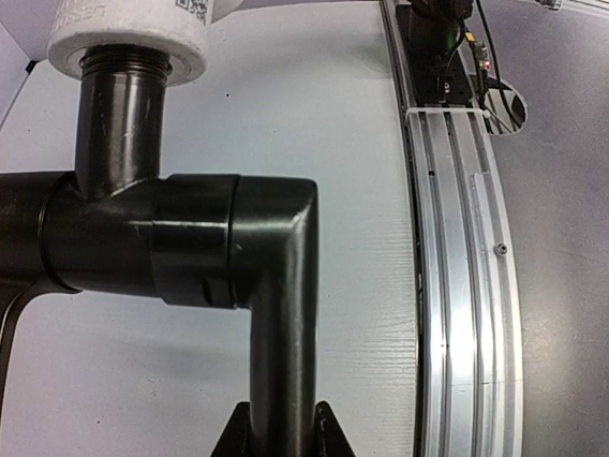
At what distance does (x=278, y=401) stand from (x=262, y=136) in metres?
0.380

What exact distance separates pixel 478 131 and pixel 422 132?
0.067m

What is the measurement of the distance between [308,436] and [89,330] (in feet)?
1.202

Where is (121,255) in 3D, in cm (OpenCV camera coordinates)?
(-3.4, 0.5, 6.2)

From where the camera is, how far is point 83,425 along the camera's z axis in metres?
0.298

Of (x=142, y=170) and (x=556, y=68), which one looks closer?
(x=142, y=170)

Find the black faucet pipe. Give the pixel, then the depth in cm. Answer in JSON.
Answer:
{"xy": [275, 256], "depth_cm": 6.1}

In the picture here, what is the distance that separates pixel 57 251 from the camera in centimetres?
6.2

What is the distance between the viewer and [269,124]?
420mm

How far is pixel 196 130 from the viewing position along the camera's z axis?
0.432 m

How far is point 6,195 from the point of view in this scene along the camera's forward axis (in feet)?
0.202

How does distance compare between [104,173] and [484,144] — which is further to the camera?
[484,144]

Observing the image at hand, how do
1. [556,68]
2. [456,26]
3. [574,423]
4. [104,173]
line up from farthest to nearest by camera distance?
[556,68], [456,26], [574,423], [104,173]

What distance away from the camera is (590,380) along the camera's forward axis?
25.6cm

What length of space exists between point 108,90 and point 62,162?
19.72 inches

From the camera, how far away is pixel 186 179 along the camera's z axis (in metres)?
0.067

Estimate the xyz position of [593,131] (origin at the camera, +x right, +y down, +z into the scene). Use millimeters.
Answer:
(374, -124, 359)

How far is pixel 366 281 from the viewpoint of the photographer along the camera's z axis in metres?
0.333
